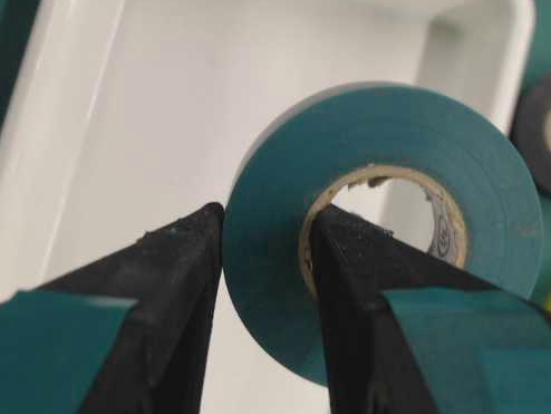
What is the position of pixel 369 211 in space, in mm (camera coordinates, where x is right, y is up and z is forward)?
(49, -2, 369)

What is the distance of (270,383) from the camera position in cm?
36.2

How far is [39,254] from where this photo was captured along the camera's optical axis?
36.3cm

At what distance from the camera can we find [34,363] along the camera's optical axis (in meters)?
0.091

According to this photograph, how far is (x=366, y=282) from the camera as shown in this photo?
0.114 metres

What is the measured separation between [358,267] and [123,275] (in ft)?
0.131

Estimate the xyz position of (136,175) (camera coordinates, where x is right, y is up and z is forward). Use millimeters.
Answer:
(-72, 16, 369)

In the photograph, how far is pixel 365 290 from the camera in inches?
4.36

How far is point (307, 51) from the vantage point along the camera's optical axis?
0.373 meters

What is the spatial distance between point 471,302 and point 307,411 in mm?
274

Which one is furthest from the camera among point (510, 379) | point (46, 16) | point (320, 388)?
point (320, 388)

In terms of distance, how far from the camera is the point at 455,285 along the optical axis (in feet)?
0.358

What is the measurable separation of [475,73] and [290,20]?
9.9cm

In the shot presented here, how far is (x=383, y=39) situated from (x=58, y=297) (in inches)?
11.87

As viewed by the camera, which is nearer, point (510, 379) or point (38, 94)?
point (510, 379)

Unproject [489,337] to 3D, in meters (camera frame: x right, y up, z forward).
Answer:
(0.028, -0.017, 0.093)

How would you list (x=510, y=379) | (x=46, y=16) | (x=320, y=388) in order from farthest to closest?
(x=320, y=388)
(x=46, y=16)
(x=510, y=379)

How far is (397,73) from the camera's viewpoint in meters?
0.373

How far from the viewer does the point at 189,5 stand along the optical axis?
375 millimetres

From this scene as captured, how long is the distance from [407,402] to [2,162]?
28.4 cm

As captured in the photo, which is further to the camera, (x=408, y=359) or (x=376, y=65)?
(x=376, y=65)

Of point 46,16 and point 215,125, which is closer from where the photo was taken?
point 46,16

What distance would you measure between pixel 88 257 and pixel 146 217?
0.246 meters
